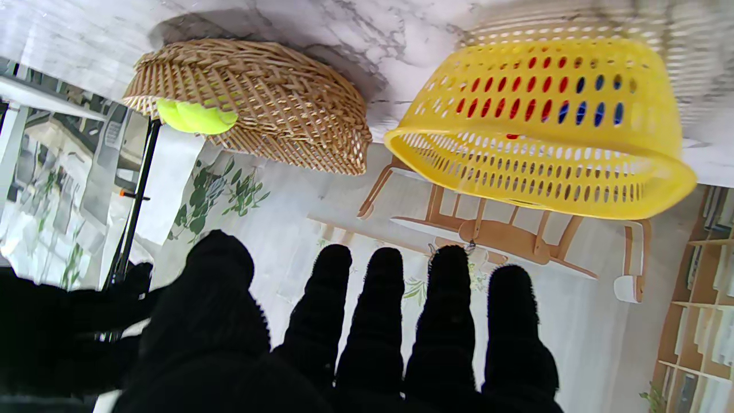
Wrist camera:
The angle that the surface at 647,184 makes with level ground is 74°.
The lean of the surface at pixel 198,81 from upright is 7°.
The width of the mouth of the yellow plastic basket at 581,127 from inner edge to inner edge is 16.6 cm.
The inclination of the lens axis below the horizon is 4°.
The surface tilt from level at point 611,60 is 64°.
